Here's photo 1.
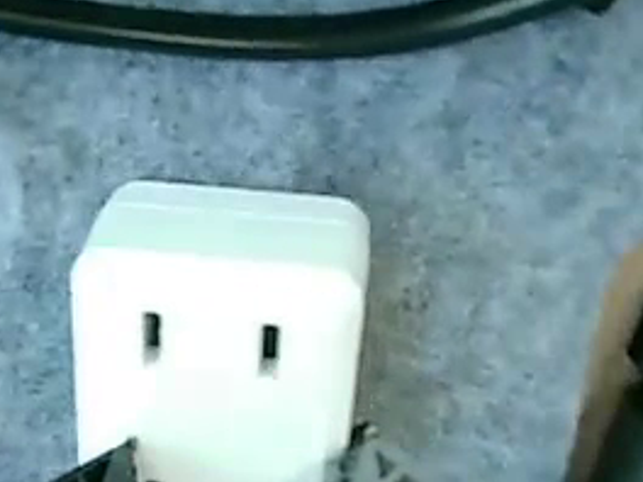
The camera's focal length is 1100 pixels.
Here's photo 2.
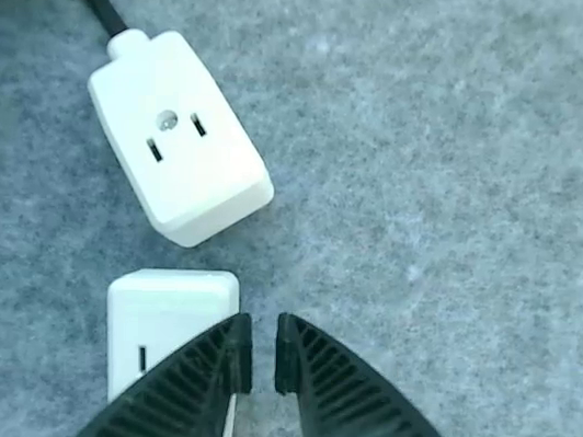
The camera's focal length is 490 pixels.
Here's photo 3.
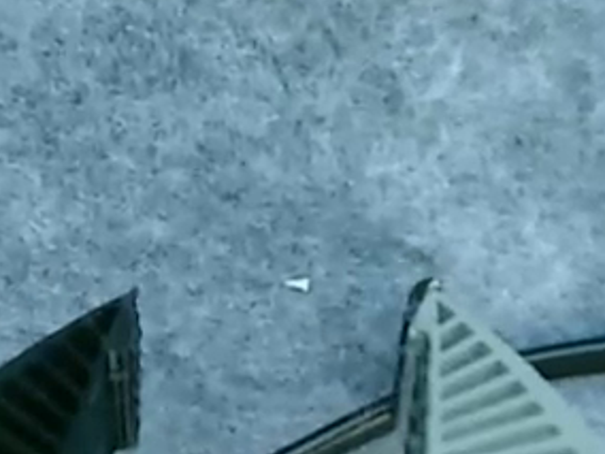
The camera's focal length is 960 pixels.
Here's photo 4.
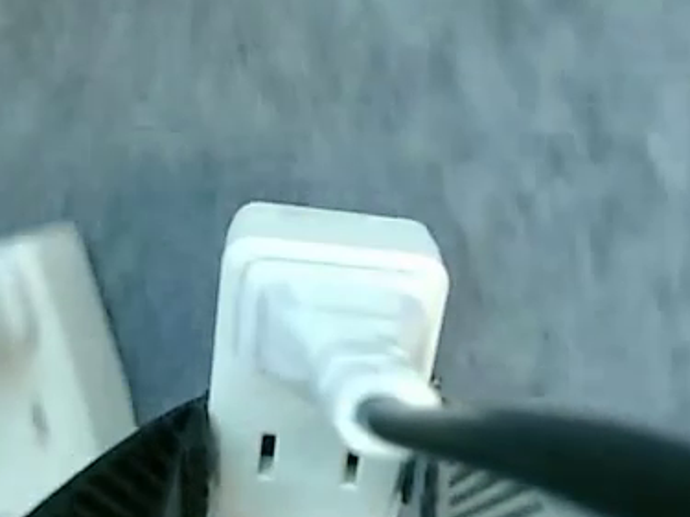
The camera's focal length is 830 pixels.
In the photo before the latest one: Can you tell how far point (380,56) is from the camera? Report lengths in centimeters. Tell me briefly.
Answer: The depth of point (380,56) is 14.6 cm.
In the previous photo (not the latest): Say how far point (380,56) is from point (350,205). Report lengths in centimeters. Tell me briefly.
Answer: Point (380,56) and point (350,205) sit about 2.3 cm from each other.
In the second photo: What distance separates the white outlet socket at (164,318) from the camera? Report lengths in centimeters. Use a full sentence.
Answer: Along the camera's viewing axis, the white outlet socket at (164,318) is 12.1 cm out.
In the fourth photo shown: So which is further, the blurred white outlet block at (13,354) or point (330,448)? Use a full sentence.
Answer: Of the blurred white outlet block at (13,354) and point (330,448), the one sitting further away is the blurred white outlet block at (13,354).
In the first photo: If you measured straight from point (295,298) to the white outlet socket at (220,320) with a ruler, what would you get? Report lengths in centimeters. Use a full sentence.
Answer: From point (295,298) to the white outlet socket at (220,320) it is 0.9 cm.
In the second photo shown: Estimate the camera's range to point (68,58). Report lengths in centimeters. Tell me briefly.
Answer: In camera coordinates, point (68,58) has a depth of 15.0 cm.
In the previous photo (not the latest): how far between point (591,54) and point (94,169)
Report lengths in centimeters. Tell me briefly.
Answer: Going straight from point (591,54) to point (94,169) covers 7.7 cm.
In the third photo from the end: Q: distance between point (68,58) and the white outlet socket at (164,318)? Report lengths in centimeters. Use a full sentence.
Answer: In the real scene, point (68,58) and the white outlet socket at (164,318) are separated by 8.5 cm, point to point.
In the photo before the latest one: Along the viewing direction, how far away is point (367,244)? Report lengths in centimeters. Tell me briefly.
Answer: The camera sees point (367,244) at a depth of 15.1 cm.
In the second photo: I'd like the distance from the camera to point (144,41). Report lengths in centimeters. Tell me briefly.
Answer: The picture puts point (144,41) at a depth of 13.7 cm.
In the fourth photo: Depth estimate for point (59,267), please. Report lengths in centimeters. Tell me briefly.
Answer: In camera coordinates, point (59,267) has a depth of 15.7 cm.
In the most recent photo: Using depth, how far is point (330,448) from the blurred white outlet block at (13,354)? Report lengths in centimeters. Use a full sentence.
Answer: The segment joining point (330,448) and the blurred white outlet block at (13,354) has a length of 6.7 cm.
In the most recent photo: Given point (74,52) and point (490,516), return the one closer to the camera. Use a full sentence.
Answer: Of point (74,52) and point (490,516), the shallower in depth is point (490,516).
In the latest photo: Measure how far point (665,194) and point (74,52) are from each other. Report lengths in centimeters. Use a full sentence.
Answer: The segment joining point (665,194) and point (74,52) has a length of 12.0 cm.
